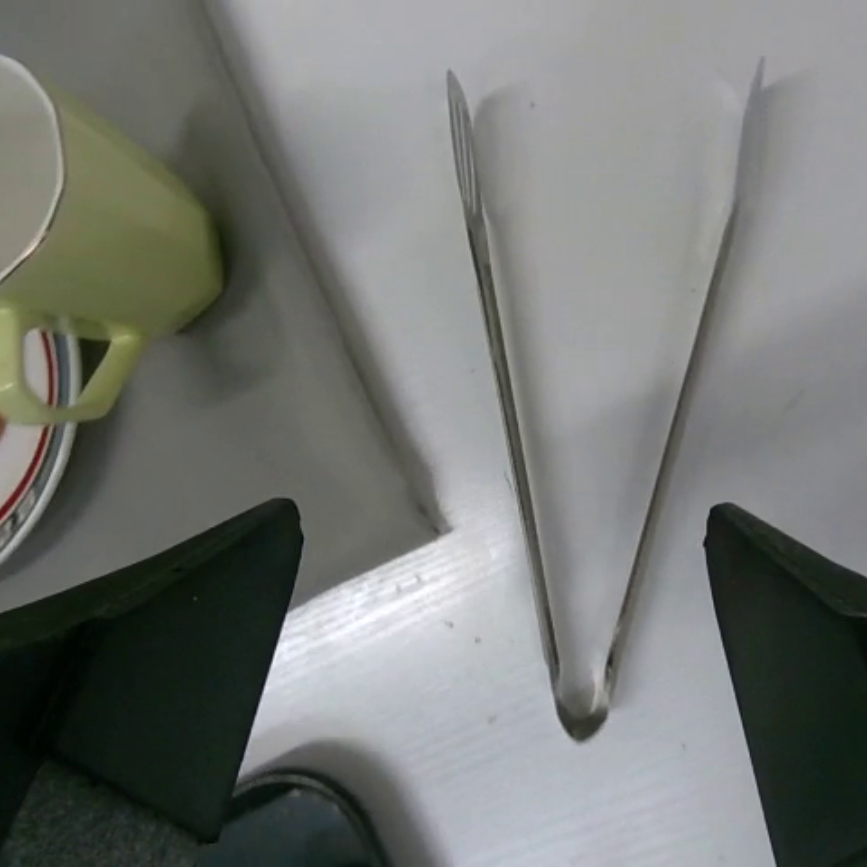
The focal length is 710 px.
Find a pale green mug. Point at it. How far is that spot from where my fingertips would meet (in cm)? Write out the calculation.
Where the fingertips would meet: at (499, 519), depth ≈ 14.9 cm
Pale green mug: at (67, 233), depth ≈ 21.9 cm
Ahead = object depth - fingertip depth = 21.9 - 14.9 = 7.0 cm
Right of the fingertips ≈ -13.8 cm
Down from the fingertips ≈ -8.0 cm
Straight-line distance = sqrt(ahead^2 + right^2 + down^2) = sqrt(7.0^2 + (-13.8)^2 + (-8.0)^2) = 17.4 cm
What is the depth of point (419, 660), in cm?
30.2
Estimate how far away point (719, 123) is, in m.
0.298
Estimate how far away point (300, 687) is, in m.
0.309
